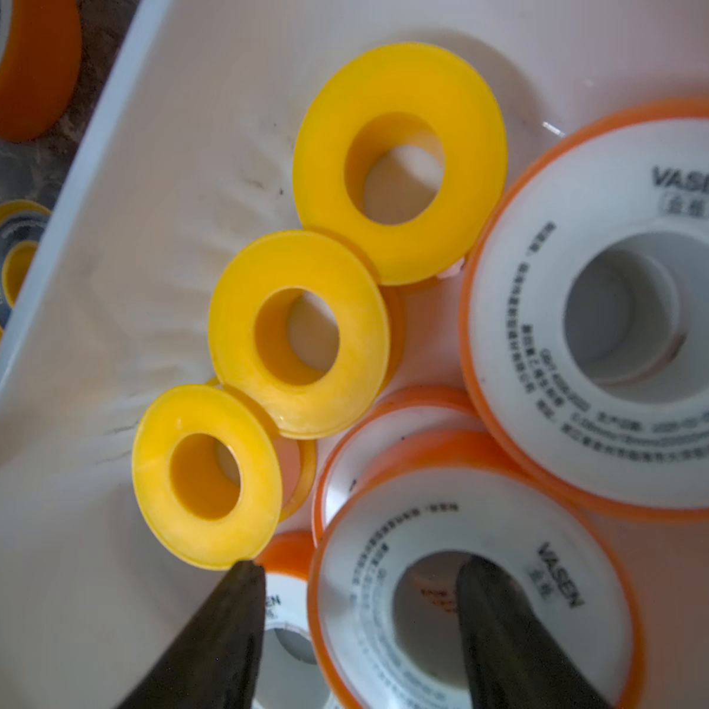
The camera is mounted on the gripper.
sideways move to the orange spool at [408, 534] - right: 0.010 meters
